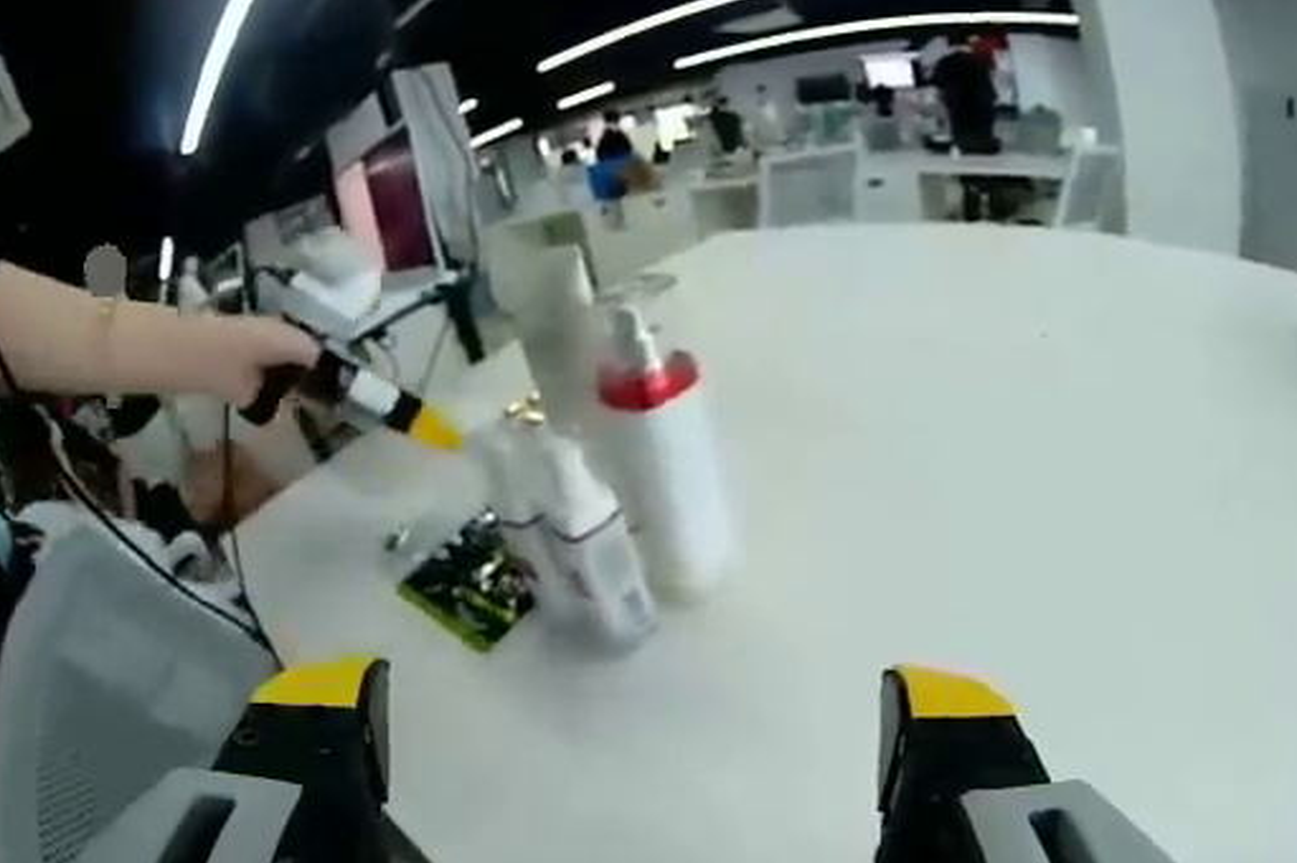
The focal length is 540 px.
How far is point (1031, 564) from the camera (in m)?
0.208
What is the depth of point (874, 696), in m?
0.187
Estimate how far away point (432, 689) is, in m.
0.253
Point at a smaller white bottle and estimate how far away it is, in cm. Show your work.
Location: (592, 549)
Opposite edges: (550, 553), (624, 527)
Span in pixels = √((624 − 550)² + (553 − 527)²) = 78 px
True span ≈ 3.4 cm
Distance from the camera = focal length × true span ÷ span in pixels = 540 × 3.4 ÷ 78 = 23.5 cm
